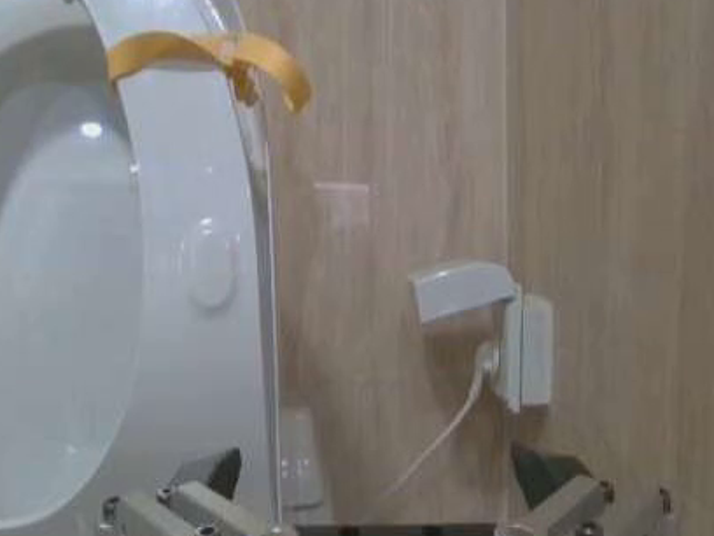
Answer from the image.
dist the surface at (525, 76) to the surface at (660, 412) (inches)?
14.7
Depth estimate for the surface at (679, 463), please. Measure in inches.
16.0
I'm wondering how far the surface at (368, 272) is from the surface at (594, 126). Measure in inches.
11.3
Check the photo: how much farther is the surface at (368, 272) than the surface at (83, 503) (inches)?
13.0
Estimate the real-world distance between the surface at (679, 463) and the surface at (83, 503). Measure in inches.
16.5
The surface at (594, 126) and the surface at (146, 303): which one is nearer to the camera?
surface at (146, 303)
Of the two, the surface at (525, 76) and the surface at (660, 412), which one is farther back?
surface at (525, 76)
